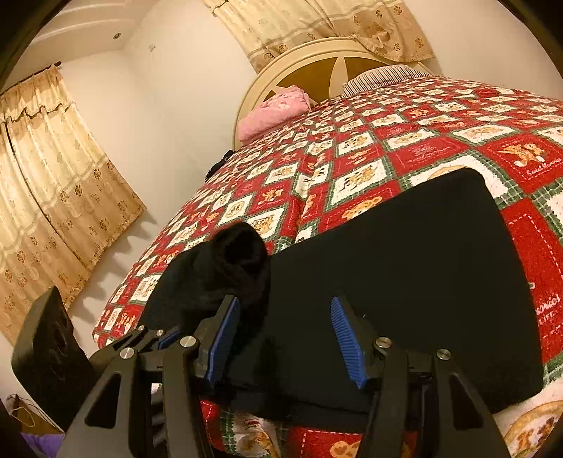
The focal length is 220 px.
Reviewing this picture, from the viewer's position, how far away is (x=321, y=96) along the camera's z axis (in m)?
1.479

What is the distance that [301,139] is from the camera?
699mm

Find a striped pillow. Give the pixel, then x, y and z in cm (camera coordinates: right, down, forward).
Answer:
(383, 75), at (67.0, -111.9, 101.3)

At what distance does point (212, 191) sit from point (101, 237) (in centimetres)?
103.2

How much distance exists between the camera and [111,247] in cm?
123.8

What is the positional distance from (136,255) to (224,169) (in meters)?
1.019

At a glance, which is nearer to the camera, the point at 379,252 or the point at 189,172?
the point at 379,252

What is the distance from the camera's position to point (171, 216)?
1.792 m

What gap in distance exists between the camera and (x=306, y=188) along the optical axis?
1.171 ft

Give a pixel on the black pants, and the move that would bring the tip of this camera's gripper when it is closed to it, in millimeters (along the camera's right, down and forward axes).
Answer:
[404,282], offset (72, -13, -14)

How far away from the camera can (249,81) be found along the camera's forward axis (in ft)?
5.045

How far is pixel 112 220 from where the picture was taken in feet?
3.997

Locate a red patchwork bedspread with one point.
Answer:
(369, 147)

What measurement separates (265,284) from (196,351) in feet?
0.310

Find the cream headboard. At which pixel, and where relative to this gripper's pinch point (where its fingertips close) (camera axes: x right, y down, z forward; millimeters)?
(317, 64), offset (270, -1466, 1159)

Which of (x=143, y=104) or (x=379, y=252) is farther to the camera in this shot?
(x=143, y=104)

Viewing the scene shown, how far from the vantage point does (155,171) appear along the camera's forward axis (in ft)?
5.562

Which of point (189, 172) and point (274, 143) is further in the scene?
point (189, 172)

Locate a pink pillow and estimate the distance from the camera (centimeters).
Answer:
(270, 112), 134.1 centimeters

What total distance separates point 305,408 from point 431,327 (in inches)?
3.30

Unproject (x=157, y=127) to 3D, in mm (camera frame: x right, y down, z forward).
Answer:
(-1318, -1201, 1752)

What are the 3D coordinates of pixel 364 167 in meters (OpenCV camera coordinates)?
(0.112, -0.104, 0.274)
